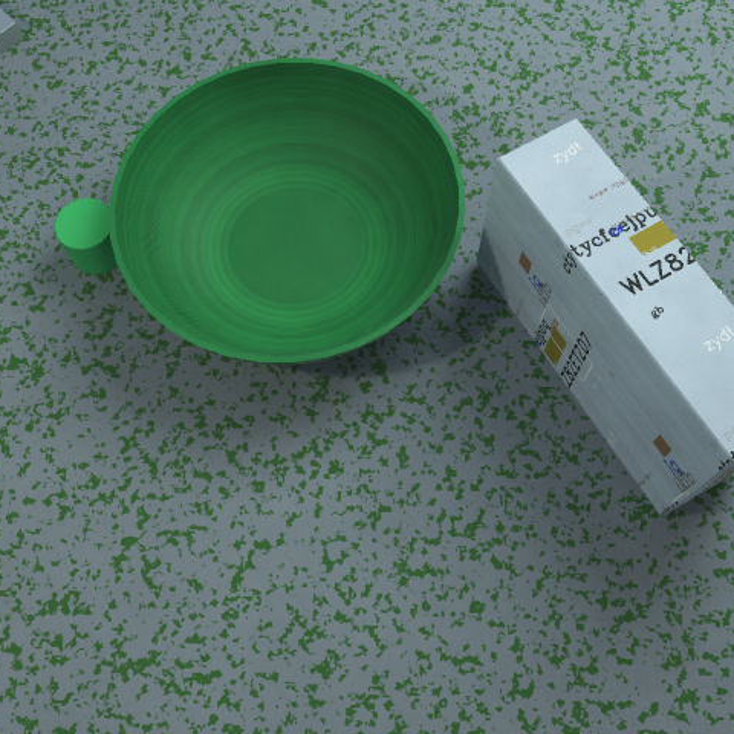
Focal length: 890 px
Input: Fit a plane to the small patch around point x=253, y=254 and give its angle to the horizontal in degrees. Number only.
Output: 0
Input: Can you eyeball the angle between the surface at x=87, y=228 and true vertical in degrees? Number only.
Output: 90
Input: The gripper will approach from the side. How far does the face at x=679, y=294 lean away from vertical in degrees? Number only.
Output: 90
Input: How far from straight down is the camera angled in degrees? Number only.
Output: 23
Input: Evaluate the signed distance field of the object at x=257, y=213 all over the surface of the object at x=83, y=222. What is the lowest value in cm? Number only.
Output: 1.2
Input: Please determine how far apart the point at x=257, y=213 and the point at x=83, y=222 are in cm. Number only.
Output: 9.1
